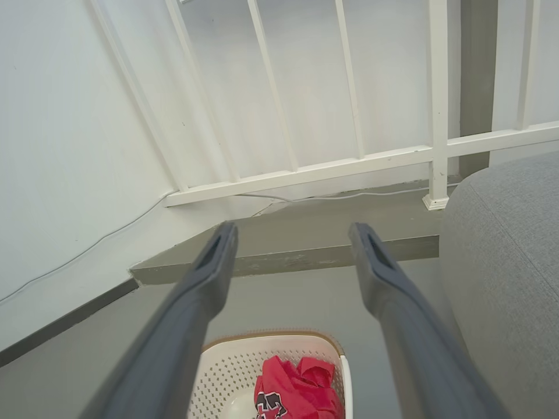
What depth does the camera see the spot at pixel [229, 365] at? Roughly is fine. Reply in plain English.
I'd say 54 cm.
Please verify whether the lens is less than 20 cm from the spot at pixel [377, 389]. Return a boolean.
False
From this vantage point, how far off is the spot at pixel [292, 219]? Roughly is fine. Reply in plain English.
The camera is 97 cm from the spot at pixel [292, 219].
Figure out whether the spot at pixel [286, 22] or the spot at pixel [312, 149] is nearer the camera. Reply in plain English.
That would be the spot at pixel [286, 22].
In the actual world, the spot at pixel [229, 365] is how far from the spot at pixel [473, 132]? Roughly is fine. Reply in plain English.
Just about 95 cm.
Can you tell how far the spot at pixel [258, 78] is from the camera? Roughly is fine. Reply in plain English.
It's about 95 cm away.
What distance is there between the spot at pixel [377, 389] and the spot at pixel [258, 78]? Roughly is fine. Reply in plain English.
I get 92 cm.
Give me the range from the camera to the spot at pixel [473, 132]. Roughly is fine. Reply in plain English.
Its depth is about 87 cm.
